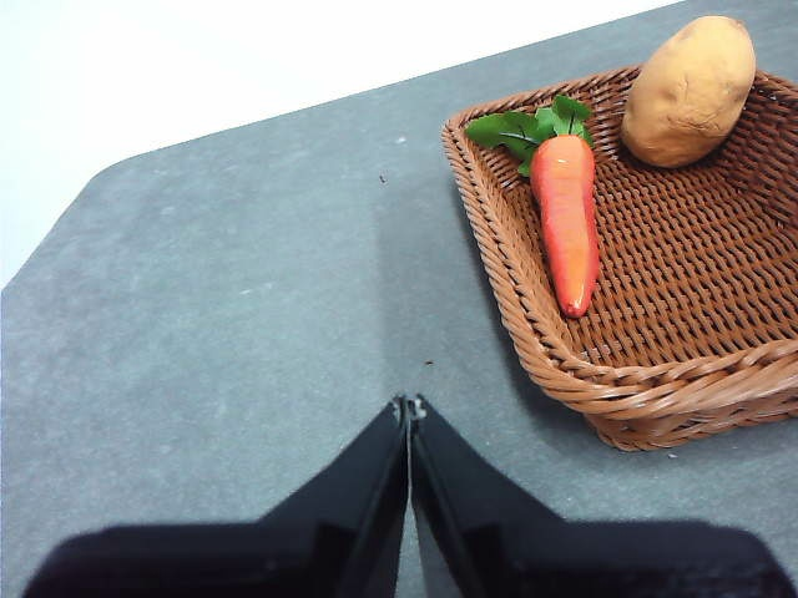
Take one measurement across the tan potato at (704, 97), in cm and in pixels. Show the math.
Actual span ≈ 6.2 cm
Endpoints: (644, 67), (739, 115)
Span in pixels = √((739 − 644)² + (115 − 67)²) = 106 px
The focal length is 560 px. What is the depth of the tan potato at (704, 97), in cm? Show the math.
Distance = focal length × actual span / span in pixels = 560 × 6.2 / 106 = 32.8 cm
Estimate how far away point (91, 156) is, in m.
0.72
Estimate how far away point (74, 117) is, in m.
0.69
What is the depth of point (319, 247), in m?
0.42
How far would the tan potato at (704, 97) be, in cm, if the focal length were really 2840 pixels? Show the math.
Distance = focal length × actual span / span in pixels = 2840 × 6.2 / 106 = 166.1 cm
